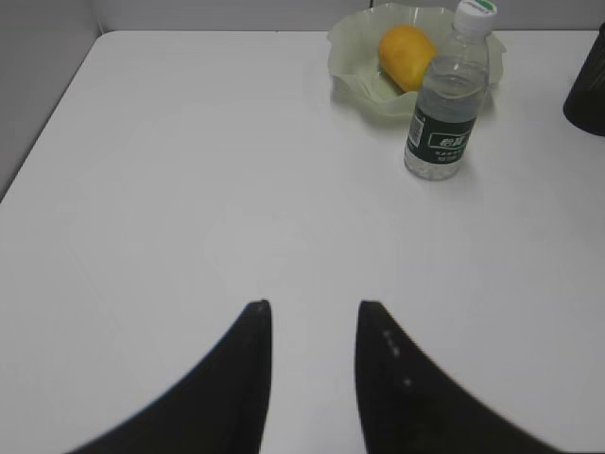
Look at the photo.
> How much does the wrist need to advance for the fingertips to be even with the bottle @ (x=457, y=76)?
31.2 centimetres
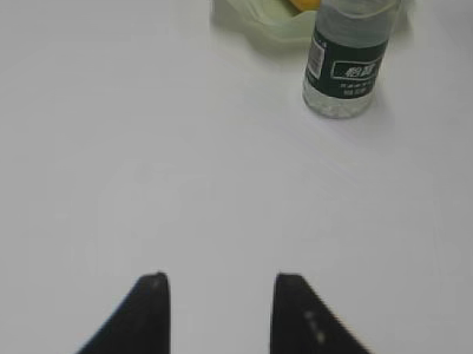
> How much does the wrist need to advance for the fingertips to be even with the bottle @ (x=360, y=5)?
32.1 centimetres
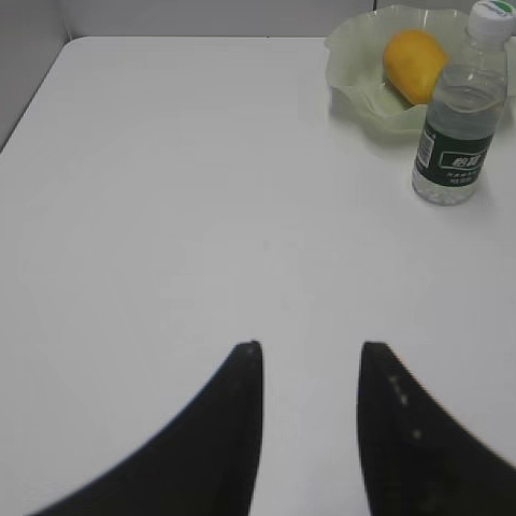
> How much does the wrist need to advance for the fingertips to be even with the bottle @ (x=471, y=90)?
31.5 centimetres
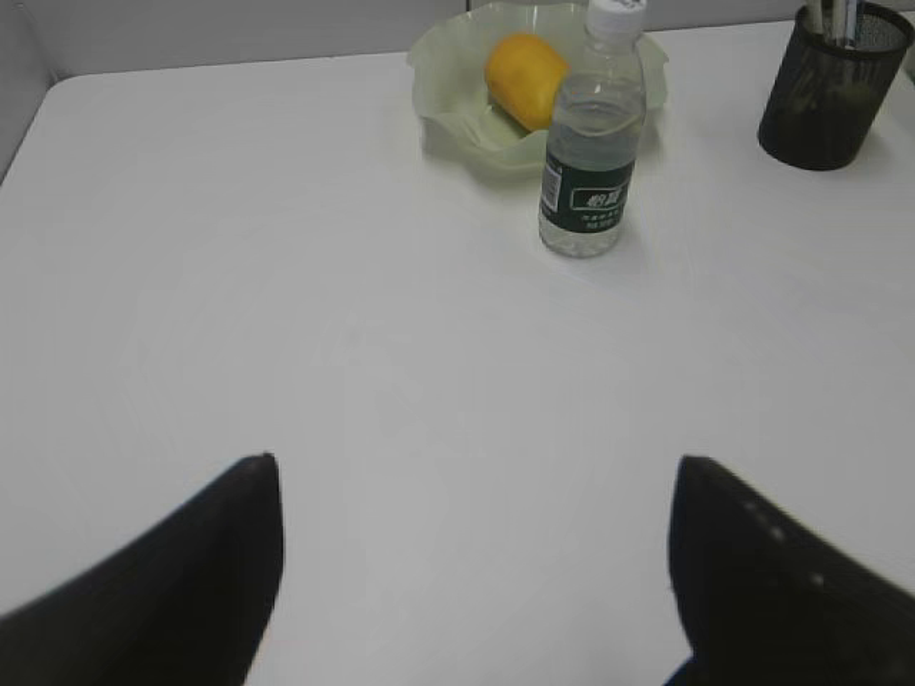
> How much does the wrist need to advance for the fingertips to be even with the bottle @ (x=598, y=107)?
32.6 centimetres
